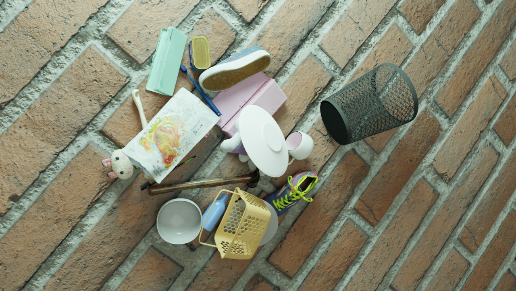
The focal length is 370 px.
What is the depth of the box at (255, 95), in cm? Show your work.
Edge pixels: (217, 125), (283, 91)
Actual size ≈ 23.1 cm
Apparent size = √((283 - 217)² + (125 - 91)²) = 74 px
Distance from the camera = focal length × actual size / apparent size = 370 × 23.1 / 74 = 115.5 cm
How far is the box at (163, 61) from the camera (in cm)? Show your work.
Edge pixels: (175, 28), (158, 93)
Actual size ≈ 19.5 cm
Apparent size = √((175 - 158)² + (93 - 28)²) = 67 px
Distance from the camera = focal length × actual size / apparent size = 370 × 19.5 / 67 = 107.7 cm
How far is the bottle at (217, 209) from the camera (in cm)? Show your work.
Edge pixels: (227, 194), (204, 229)
Actual size ≈ 13.0 cm
Apparent size = √((227 - 204)² + (229 - 194)²) = 42 px
Distance from the camera = focal length × actual size / apparent size = 370 × 13.0 / 42 = 114.5 cm
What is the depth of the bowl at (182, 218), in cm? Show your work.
Edge pixels: (178, 198), (178, 244)
Actual size ≈ 13.7 cm
Apparent size = 244 - 198 = 46 px
Distance from the camera = focal length × actual size / apparent size = 370 × 13.7 / 46 = 110.2 cm
